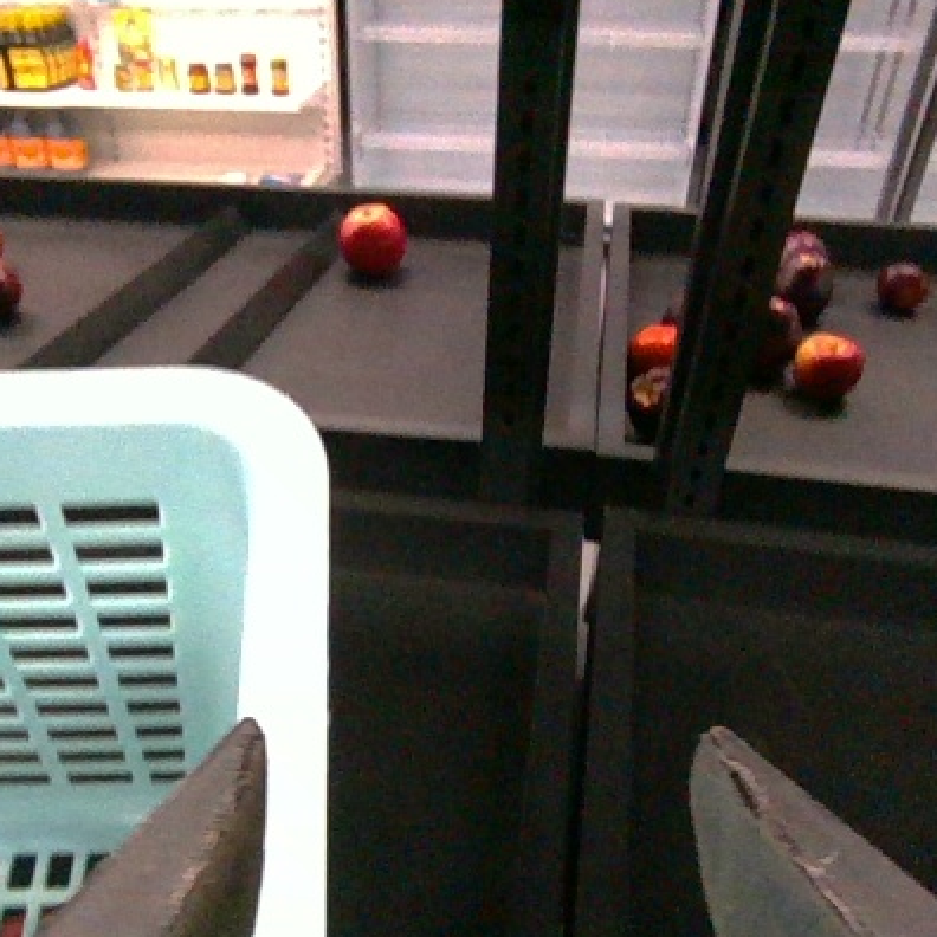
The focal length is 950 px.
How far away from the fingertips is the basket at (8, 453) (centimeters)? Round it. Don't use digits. Eighteen centimetres
